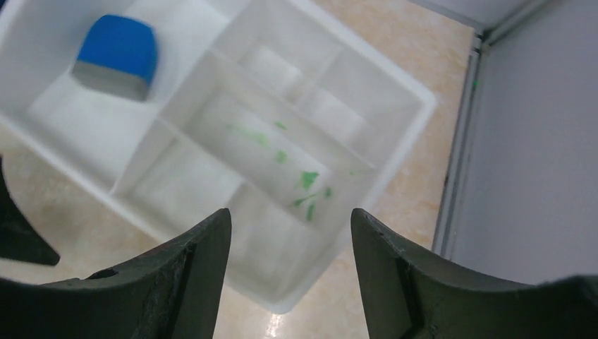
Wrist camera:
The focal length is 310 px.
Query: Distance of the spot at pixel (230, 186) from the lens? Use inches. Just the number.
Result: 8.6
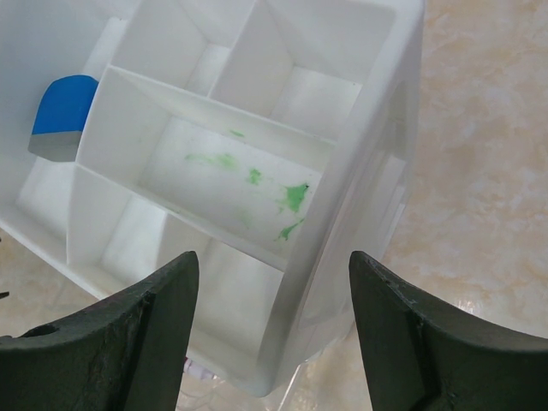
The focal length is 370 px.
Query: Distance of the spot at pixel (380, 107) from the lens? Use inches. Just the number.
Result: 5.0
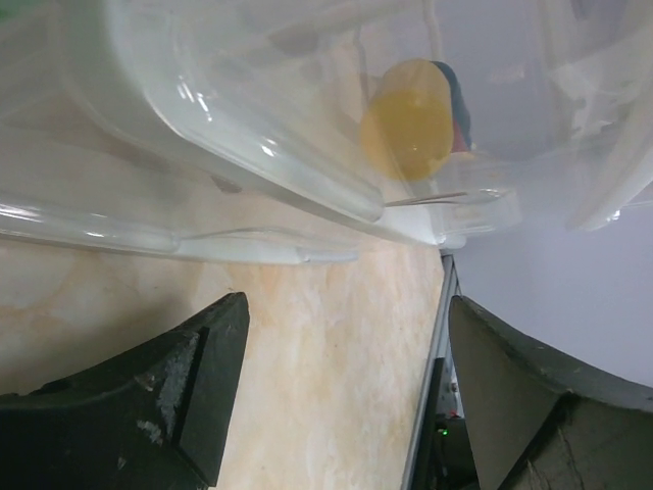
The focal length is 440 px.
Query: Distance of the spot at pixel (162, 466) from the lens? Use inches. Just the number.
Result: 3.2
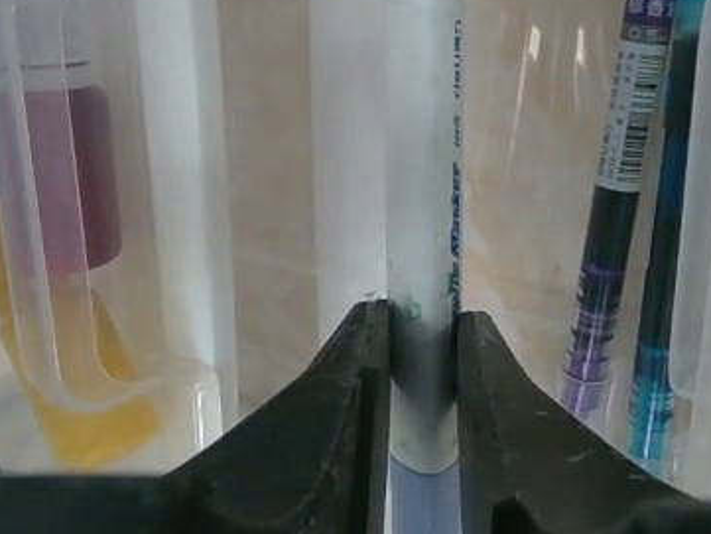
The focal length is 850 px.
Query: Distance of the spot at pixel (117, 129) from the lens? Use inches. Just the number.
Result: 6.3
